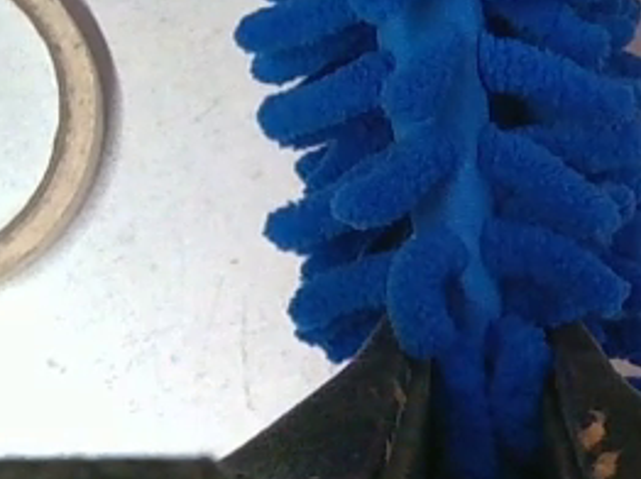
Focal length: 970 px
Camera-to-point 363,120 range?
~14.0 centimetres
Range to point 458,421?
~11.3 centimetres
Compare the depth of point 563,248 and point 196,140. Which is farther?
point 196,140
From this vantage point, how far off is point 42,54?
~24.6 centimetres
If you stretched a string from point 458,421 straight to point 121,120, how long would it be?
~15.4 centimetres
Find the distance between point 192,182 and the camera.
~24.4 centimetres
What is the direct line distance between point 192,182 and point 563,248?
~14.0 centimetres
